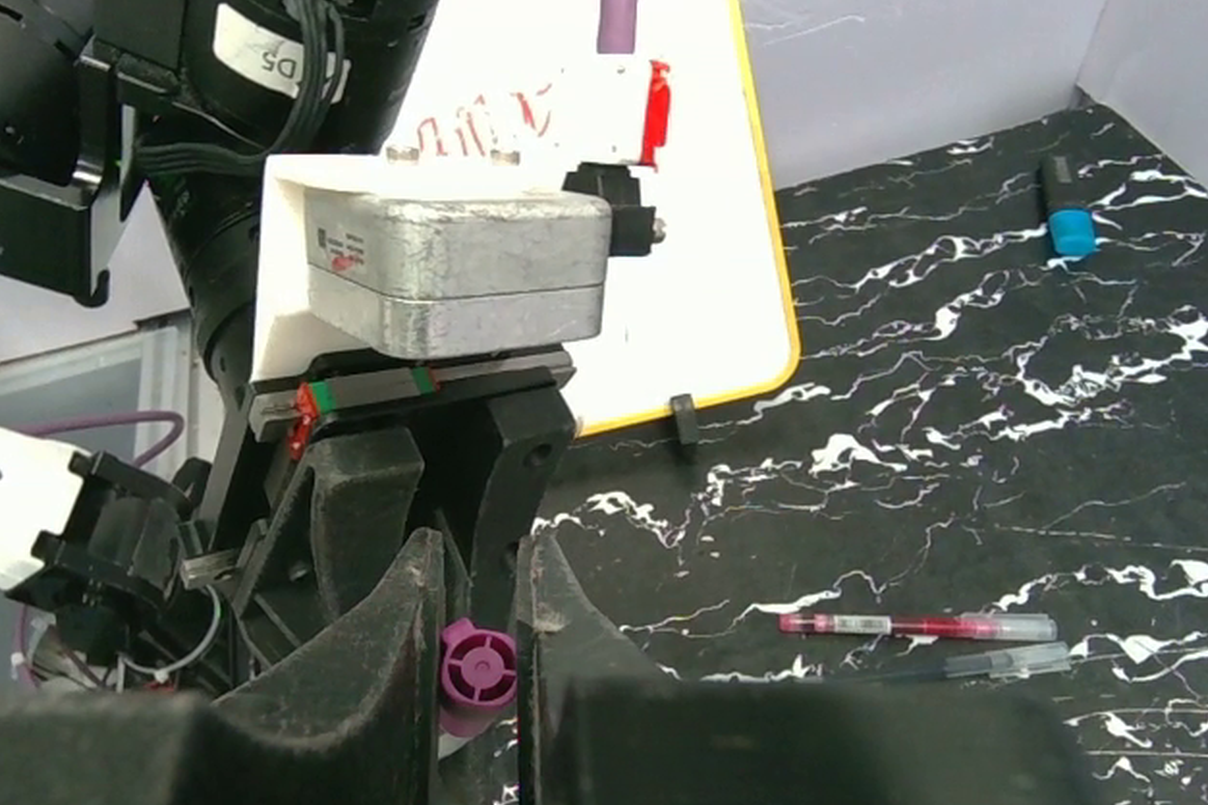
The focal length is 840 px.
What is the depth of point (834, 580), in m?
0.48
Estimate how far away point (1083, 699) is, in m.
0.43
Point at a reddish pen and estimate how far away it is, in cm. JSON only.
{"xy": [1031, 628], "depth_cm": 44.3}
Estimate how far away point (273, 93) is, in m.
0.18
